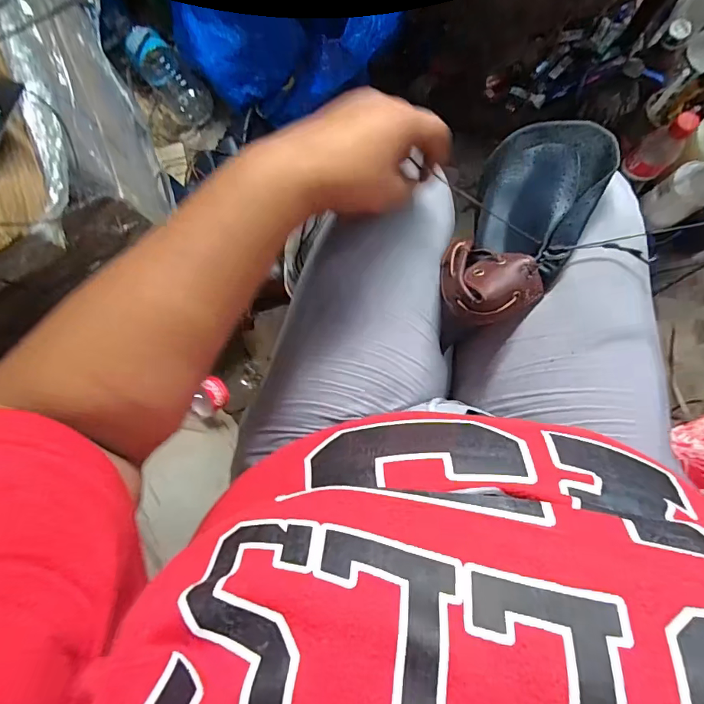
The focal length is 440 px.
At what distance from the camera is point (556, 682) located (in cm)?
11.9

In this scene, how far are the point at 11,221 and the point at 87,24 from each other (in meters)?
0.364

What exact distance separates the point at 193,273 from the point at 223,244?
0.073ft

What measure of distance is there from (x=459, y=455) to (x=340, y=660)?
0.377 ft

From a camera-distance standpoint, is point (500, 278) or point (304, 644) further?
point (500, 278)

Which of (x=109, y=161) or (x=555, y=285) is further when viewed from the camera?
(x=109, y=161)

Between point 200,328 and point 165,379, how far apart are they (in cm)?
3.2

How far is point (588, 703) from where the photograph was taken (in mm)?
116

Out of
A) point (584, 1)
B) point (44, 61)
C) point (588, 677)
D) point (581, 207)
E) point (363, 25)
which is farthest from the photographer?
point (363, 25)

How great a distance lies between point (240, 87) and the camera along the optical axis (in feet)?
2.545

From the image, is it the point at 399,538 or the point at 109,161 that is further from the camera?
the point at 109,161

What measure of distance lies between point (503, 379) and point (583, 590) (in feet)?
0.695

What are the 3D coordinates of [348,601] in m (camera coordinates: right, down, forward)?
(-0.001, 0.075, 0.132)

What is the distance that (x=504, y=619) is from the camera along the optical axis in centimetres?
12.9

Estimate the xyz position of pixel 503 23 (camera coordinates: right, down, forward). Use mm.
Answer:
(192, -418, 560)

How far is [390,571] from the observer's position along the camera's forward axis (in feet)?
0.456

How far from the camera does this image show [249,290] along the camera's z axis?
25.0 centimetres

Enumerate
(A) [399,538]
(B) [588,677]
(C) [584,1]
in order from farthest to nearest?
(C) [584,1] → (A) [399,538] → (B) [588,677]

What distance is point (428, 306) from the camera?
0.351 m

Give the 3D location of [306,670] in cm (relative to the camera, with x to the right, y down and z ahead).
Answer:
(-1.3, 8.8, 12.1)

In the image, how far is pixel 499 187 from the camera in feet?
1.173

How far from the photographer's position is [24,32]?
0.426 m

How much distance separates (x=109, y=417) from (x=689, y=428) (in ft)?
1.978
